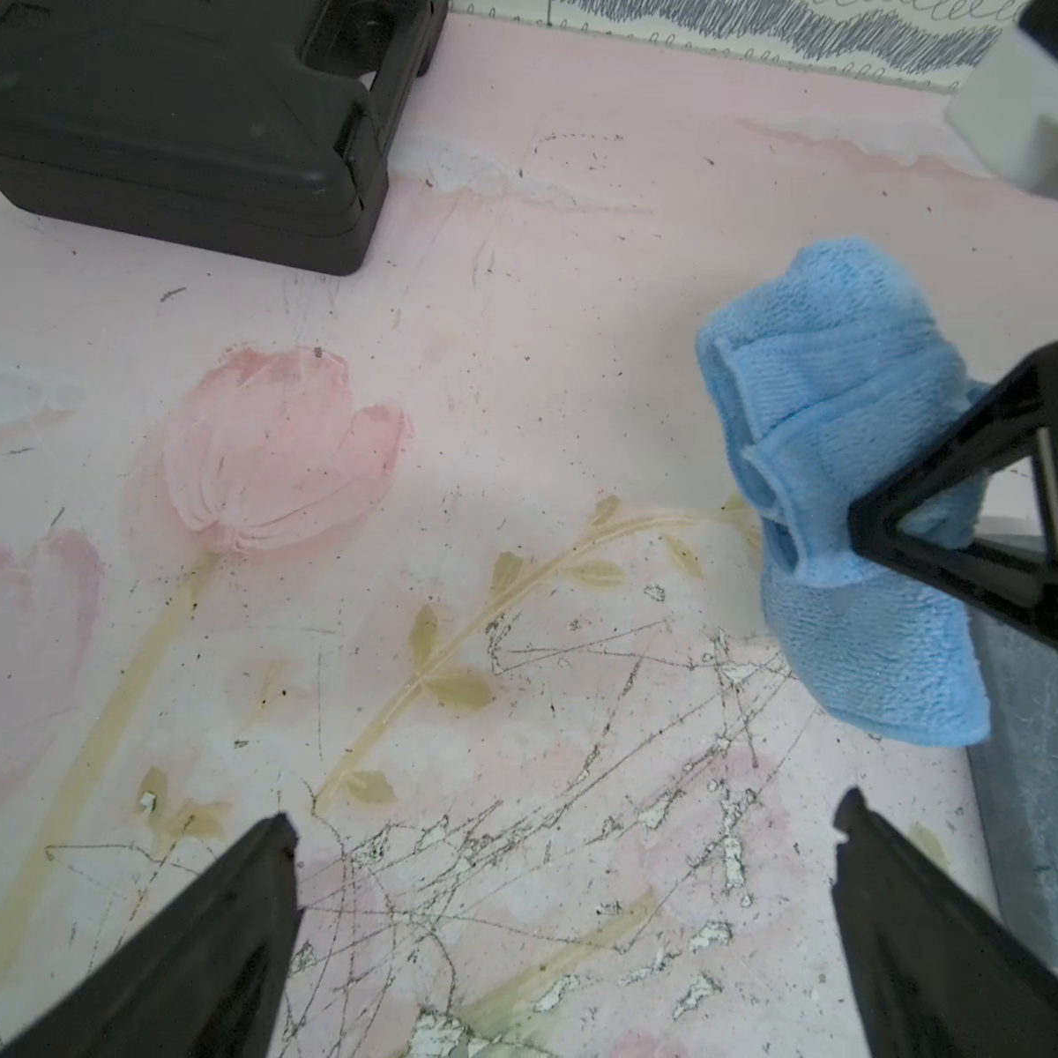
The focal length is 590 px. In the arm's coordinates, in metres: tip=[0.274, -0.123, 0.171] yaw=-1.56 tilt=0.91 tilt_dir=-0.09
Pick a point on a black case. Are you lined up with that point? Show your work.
Black case: pixel (195, 122)
Where the gripper would land if lowered vertically: (521, 830)
Error right in the image ≈ -0.159 m
Error up in the image ≈ 0.273 m
Image right, in the arm's axes = (cos(yaw), sin(yaw)) = (cos(-1.56), sin(-1.56)) = (0.011, -1.000)
Image up, in the arm's axes = (-sin(yaw), cos(yaw)) = (1.000, 0.011)
Move = error right × image right + error up × image up = -0.159 × (0.011, -1.000) + 0.273 × (1.000, 0.011) = (0.271, 0.162) m
Goal = tip + move = (0.274, -0.123) + (0.271, 0.162) = (0.545, 0.039) m
Distance to move = √(0.271² + 0.162²) = 0.316 m
Lined up (within 0.02 m)? 0.316 ≥ 0.02, so no
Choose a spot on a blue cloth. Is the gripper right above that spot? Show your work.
Blue cloth: pixel (836, 380)
Where the gripper would land if lowered vertically: (521, 830)
Error right in the image ≈ 0.091 m
Error up in the image ≈ 0.122 m
Image right, in the arm's axes = (cos(yaw), sin(yaw)) = (cos(-1.56), sin(-1.56)) = (0.011, -1.000)
Image up, in the arm's axes = (-sin(yaw), cos(yaw)) = (1.000, 0.011)
Move = error right × image right + error up × image up = 0.091 × (0.011, -1.000) + 0.122 × (1.000, 0.011) = (0.123, -0.090) m
Goal = tip + move = (0.274, -0.123) + (0.123, -0.090) = (0.397, -0.213) m
Distance to move = √(0.123² + (-0.090)²) = 0.152 m
Lined up (within 0.02 m)? 0.152 ≥ 0.02, so no
